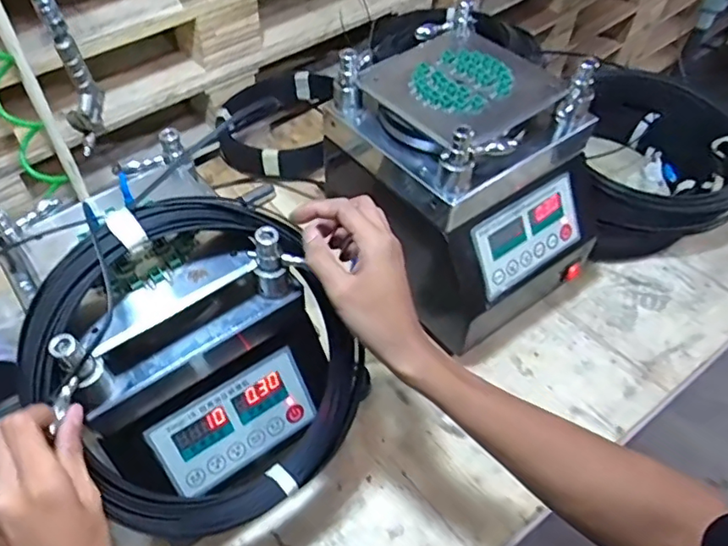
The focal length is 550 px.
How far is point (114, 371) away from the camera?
0.437 m

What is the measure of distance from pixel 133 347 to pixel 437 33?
1.705 feet

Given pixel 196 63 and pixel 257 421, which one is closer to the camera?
pixel 257 421

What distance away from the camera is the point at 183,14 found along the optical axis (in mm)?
893

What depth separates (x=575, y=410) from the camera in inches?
27.17

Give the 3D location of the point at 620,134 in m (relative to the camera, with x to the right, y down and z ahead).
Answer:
(0.426, -0.229, 1.006)

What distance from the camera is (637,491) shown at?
40.9 cm

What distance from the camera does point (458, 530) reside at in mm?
593

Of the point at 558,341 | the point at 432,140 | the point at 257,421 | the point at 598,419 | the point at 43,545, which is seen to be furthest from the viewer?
the point at 558,341

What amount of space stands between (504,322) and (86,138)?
1.919 feet

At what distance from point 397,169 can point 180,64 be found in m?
0.604

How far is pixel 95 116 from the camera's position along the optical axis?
0.655 m

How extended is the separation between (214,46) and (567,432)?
0.836m

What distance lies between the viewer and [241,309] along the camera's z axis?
478 millimetres

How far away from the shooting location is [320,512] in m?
0.592

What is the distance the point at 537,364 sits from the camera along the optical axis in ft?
2.403

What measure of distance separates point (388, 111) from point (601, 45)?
1849 mm

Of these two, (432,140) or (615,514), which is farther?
(432,140)

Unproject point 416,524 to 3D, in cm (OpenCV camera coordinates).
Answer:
(5.6, 27.5, 59.3)

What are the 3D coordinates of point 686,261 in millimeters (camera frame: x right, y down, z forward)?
(453, -13, 844)

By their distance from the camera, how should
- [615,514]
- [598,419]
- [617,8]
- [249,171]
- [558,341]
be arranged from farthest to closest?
[617,8] → [249,171] → [558,341] → [598,419] → [615,514]

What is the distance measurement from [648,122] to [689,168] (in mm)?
101

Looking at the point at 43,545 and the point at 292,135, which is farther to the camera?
the point at 292,135
